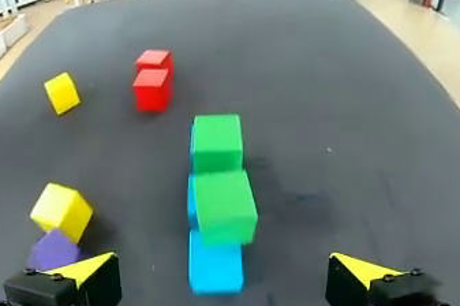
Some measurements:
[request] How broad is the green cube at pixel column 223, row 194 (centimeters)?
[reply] 2.9 centimetres.
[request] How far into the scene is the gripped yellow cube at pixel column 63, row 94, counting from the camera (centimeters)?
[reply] 27.3 centimetres.
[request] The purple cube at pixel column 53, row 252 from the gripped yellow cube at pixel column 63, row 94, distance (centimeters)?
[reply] 19.3 centimetres.
